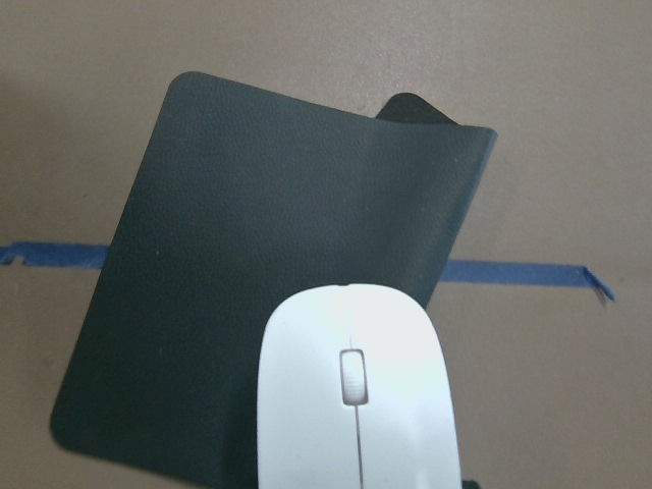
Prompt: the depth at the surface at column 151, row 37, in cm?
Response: The surface at column 151, row 37 sits about 21.9cm away.

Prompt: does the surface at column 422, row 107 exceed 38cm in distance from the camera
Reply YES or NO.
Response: NO.

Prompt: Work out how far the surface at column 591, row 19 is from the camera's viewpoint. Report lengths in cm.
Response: Roughly 24.6cm.

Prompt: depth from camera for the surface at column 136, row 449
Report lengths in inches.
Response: Around 7.0in.

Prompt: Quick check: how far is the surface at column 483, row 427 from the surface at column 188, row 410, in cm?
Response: roughly 11.8cm

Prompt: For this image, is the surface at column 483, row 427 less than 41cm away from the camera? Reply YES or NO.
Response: YES.

